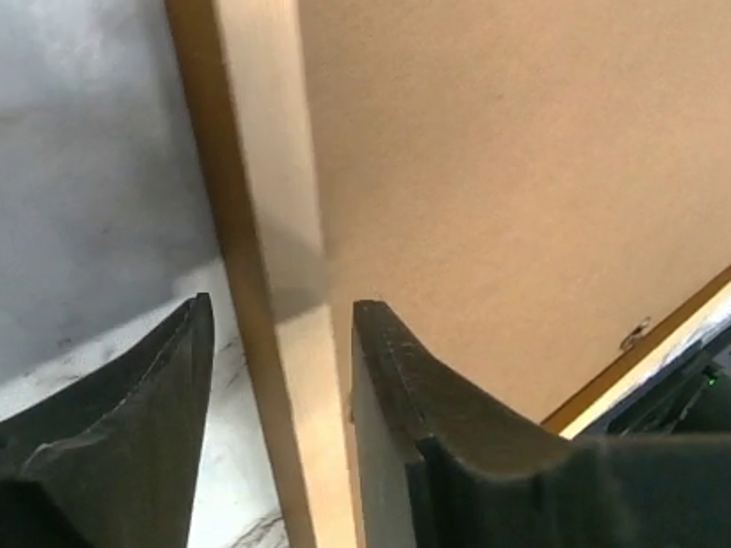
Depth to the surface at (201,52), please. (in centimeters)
11.6 centimeters

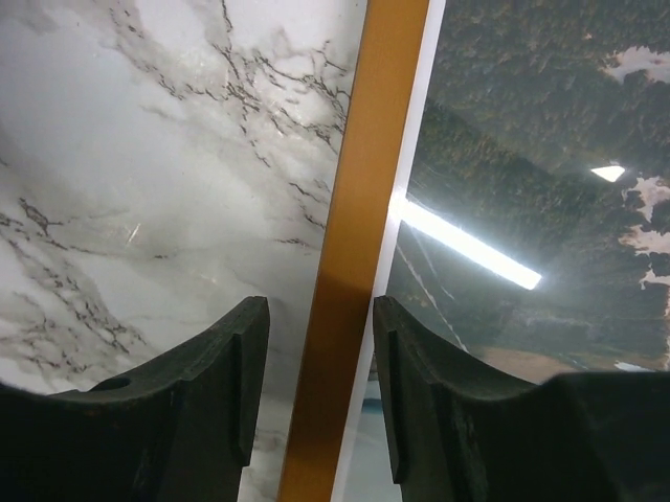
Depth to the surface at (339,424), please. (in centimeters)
15.8 centimeters

